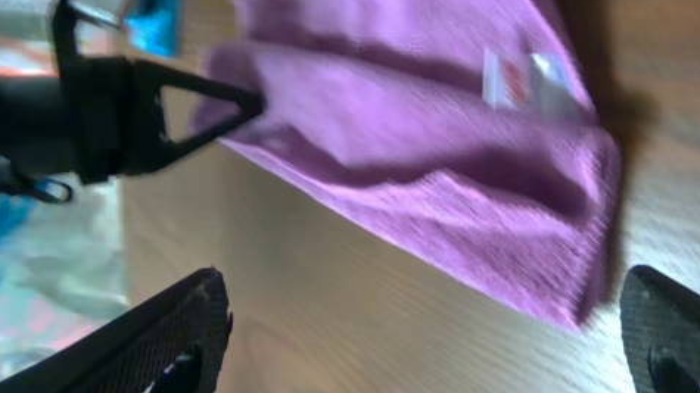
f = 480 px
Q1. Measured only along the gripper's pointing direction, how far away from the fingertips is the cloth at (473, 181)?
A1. 9.0 cm

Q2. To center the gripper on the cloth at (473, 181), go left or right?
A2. right

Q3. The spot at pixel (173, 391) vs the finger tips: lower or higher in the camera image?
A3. lower

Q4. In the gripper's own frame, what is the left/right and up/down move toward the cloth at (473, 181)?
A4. right by 2.1 cm / down by 2.5 cm

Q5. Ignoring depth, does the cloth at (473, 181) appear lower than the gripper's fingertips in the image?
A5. no

